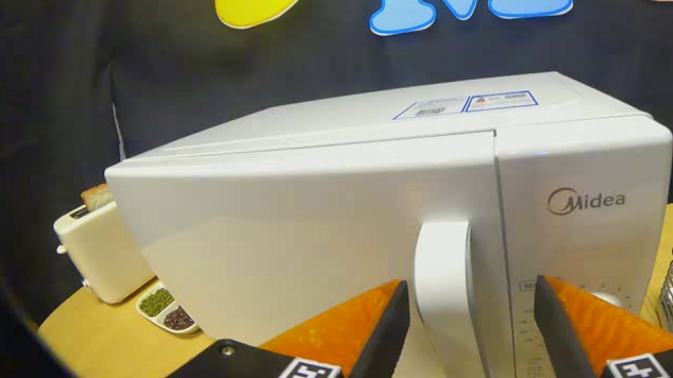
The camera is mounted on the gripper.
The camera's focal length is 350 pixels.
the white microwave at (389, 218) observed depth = 14 cm
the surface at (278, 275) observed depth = 19 cm
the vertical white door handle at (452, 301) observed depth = 12 cm
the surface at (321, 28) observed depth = 58 cm
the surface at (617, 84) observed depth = 38 cm
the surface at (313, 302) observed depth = 19 cm
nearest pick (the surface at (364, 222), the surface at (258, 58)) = the surface at (364, 222)
